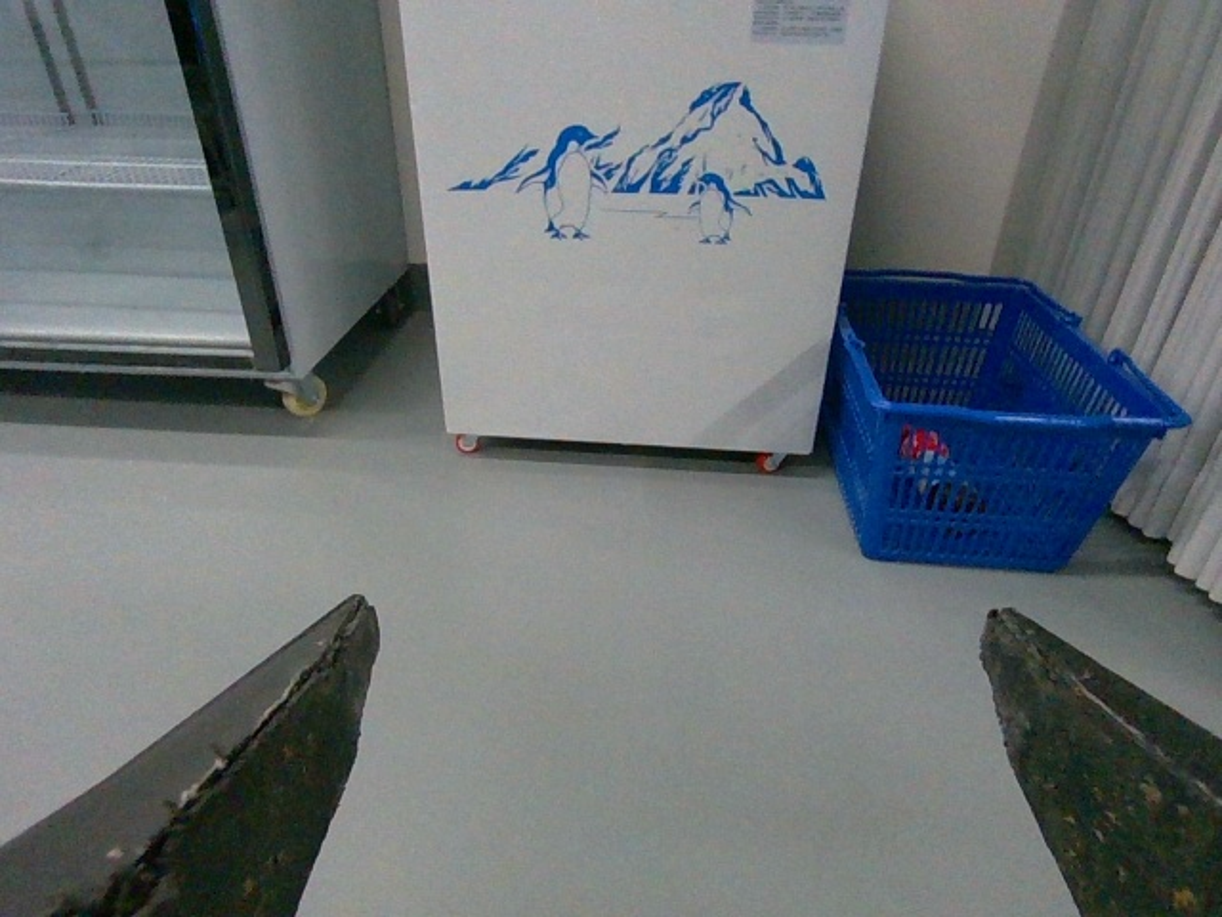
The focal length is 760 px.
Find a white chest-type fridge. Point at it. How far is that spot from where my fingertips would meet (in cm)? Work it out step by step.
Where the fingertips would meet: at (677, 629), depth ≈ 10.2 cm
White chest-type fridge: at (638, 163), depth ≈ 84.9 cm
Ahead = object depth − fingertip depth = 84.9 − 10.2 = 74.7 cm
Right of the fingertips ≈ 2.3 cm
Down from the fingertips ≈ -36.3 cm
Total distance = √(ahead² + right² + down²) = √(74.7² + 2.3² + (-36.3)²) = 83.1 cm
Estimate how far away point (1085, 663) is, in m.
0.09
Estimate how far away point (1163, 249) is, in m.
0.91
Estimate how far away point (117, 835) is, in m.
0.06
